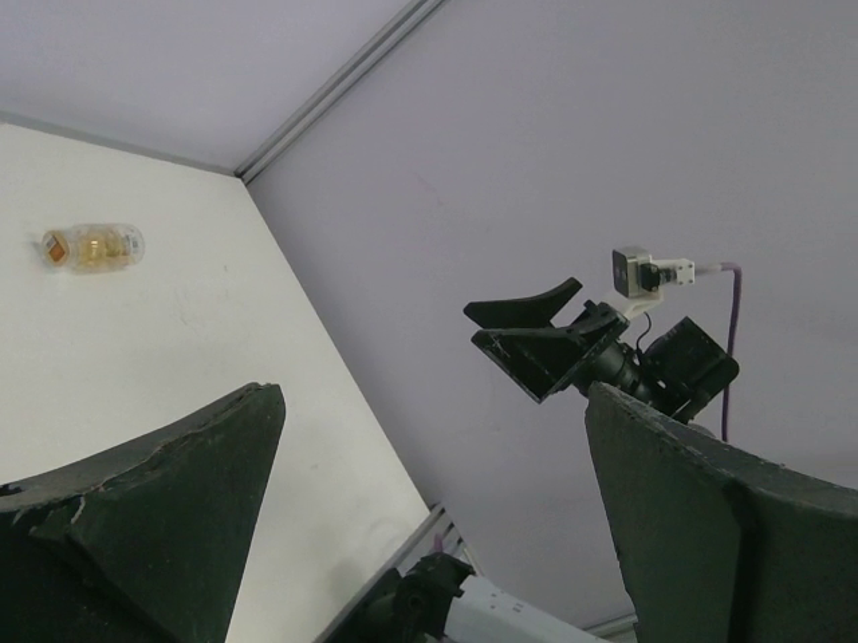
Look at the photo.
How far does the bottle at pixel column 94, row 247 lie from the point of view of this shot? 22.8 inches.
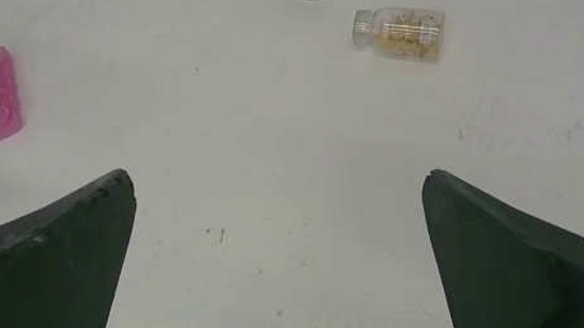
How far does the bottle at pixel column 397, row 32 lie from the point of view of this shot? 21.2 inches.
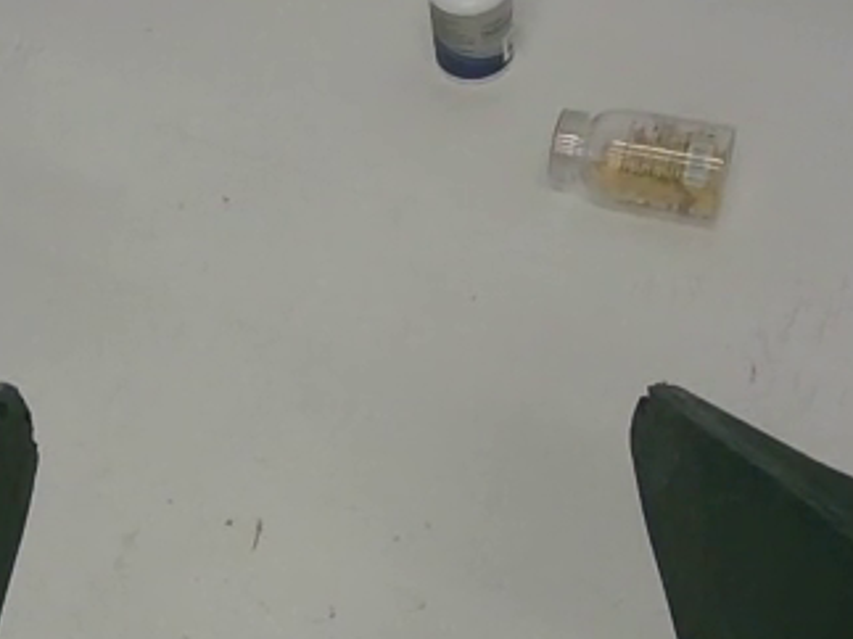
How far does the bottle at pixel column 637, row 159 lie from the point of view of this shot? 22.1 inches.
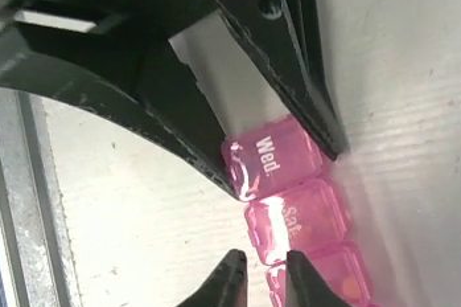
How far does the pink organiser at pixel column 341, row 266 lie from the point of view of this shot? 8.3 inches.
